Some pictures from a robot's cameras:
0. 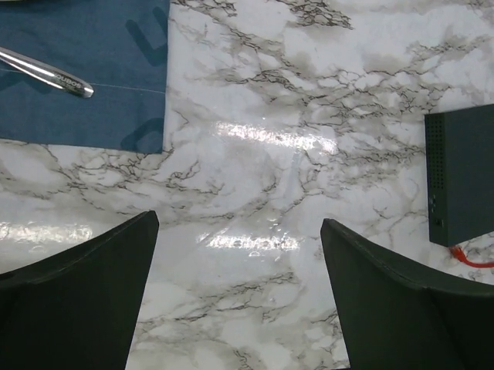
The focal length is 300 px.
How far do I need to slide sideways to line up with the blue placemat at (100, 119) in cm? Left: 11.0 cm
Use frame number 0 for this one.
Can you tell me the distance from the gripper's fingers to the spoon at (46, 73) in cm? 18.7 cm
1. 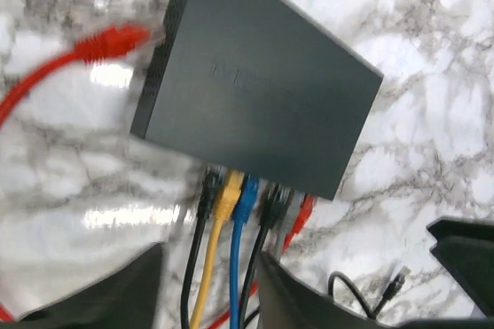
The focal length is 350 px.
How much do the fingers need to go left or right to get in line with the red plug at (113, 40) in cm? Left: 4.5 cm
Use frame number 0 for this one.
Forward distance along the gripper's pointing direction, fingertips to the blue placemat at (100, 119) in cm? 11.1 cm
